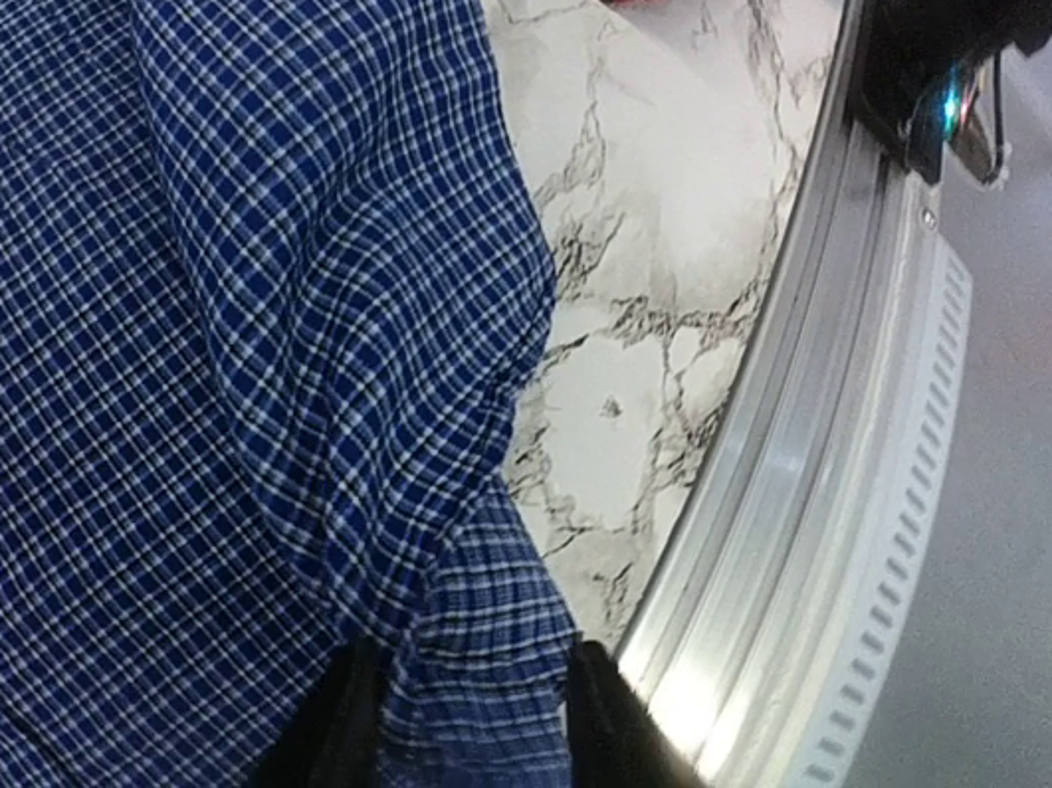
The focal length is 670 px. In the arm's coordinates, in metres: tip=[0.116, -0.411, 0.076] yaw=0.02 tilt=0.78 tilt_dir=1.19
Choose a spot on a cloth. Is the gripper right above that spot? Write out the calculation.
Cloth: pixel (252, 189)
Spot straight below the gripper: (419, 641)
Gap right in the image ≈ -0.036 m
Gap up in the image ≈ 0.083 m
Image right, in the arm's axes = (cos(yaw), sin(yaw)) = (cos(0.02), sin(0.02)) = (1.000, 0.020)
Image up, in the arm's axes = (-sin(yaw), cos(yaw)) = (-0.020, 1.000)
Move = gap right · image right + gap up · image up = -0.036 · (1.000, 0.020) + 0.083 · (-0.020, 1.000) = (-0.038, 0.082) m
Target = tip + move = (0.116, -0.411) + (-0.038, 0.082) = (0.078, -0.329) m
Length of the move = √((-0.038)² + 0.082²) = 0.090 m
Lined up (within 0.02 m)? 0.090 ≥ 0.02, so no
